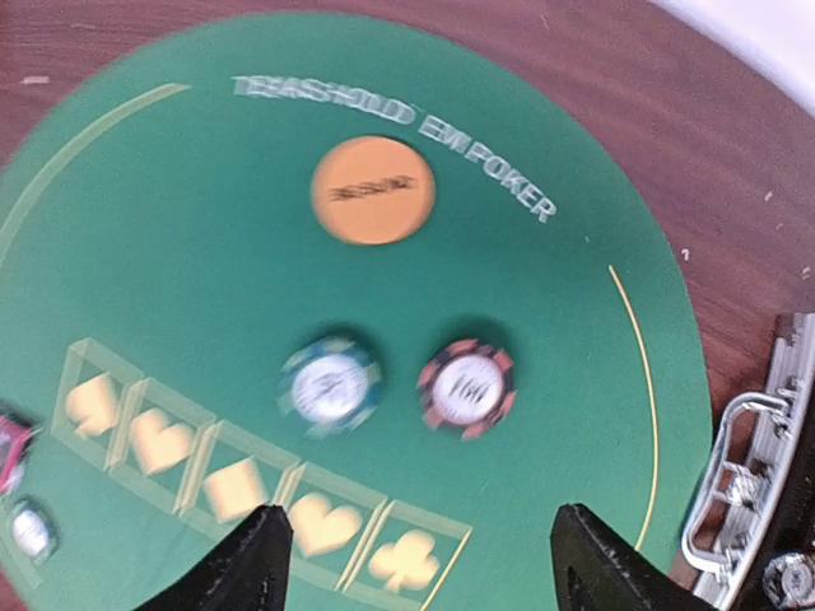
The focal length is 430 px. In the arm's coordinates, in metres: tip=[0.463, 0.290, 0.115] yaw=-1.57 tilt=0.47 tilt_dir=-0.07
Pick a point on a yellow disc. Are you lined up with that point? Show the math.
Yellow disc: pixel (372, 187)
Where the gripper would land: (413, 435)
Gap right in the picture ≈ -0.017 m
Gap up in the picture ≈ 0.111 m
Picture right, in the arm's axes = (cos(yaw), sin(yaw)) = (cos(-1.57), sin(-1.57)) = (0.001, -1.000)
Picture up, in the arm's axes = (-sin(yaw), cos(yaw)) = (1.000, 0.001)
Move = gap right * picture right + gap up * picture up = -0.017 * (0.001, -1.000) + 0.111 * (1.000, 0.001) = (0.111, 0.017) m
Target = tip + move = (0.463, 0.290) + (0.111, 0.017) = (0.574, 0.307) m
Distance to move = sqrt(0.111^2 + 0.017^2) = 0.112 m
Lined up (within 0.02 m)? 0.112 >= 0.02, so no
